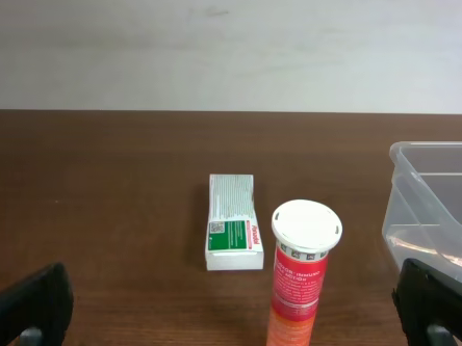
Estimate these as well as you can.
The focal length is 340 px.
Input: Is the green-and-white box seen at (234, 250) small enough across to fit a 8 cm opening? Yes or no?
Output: Yes
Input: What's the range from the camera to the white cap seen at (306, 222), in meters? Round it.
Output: It's roughly 0.16 m from the lens.
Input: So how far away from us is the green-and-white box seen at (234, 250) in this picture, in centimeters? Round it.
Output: It's about 29 cm away.
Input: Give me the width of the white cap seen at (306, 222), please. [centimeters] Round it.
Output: Just about 3 cm.
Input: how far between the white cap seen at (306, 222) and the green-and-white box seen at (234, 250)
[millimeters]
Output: I'd say 144 mm.
